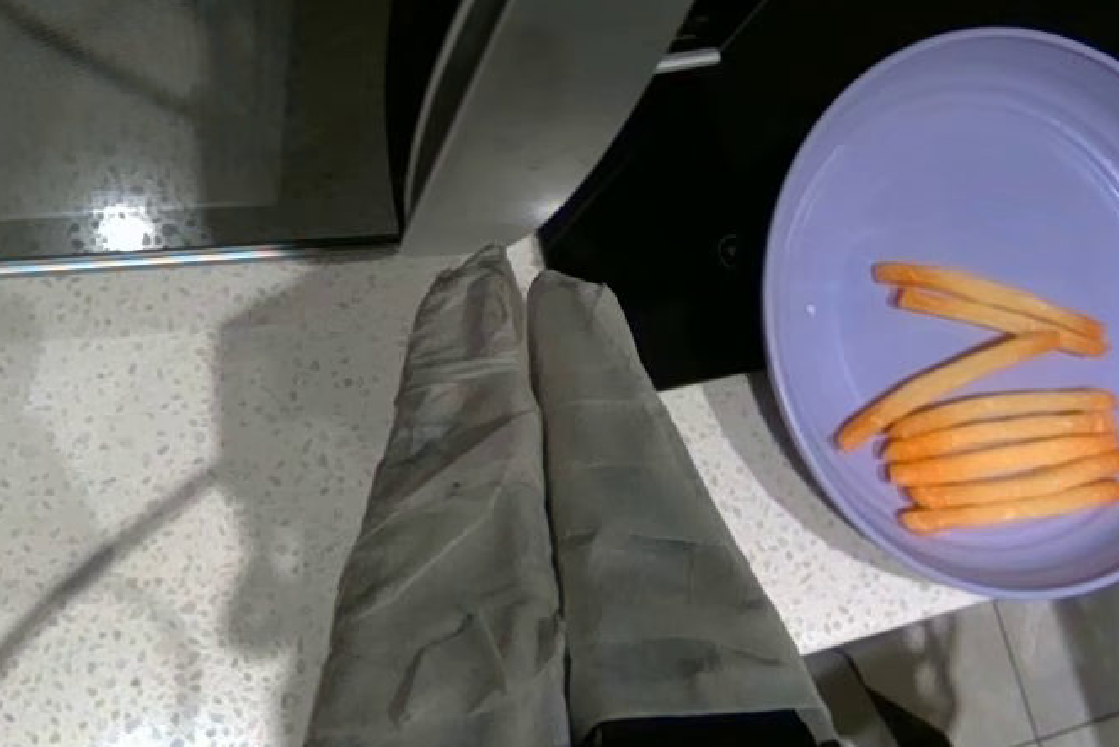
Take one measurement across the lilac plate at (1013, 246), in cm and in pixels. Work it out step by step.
Real size ≈ 20.0 cm
Edges: (1013, 29), (1013, 596)
Apparent size = 596 − 29 = 567 px
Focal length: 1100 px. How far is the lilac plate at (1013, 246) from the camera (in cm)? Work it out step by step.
Depth = focal length × real size ÷ apparent size = 1100 × 20.0 ÷ 567 = 38.8 cm
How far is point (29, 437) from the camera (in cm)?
35.9
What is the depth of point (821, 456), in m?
0.38
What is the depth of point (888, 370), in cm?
39.3
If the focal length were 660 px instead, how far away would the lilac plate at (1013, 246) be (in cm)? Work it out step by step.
Depth = focal length × real size ÷ apparent size = 660 × 20.0 ÷ 567 = 23.3 cm
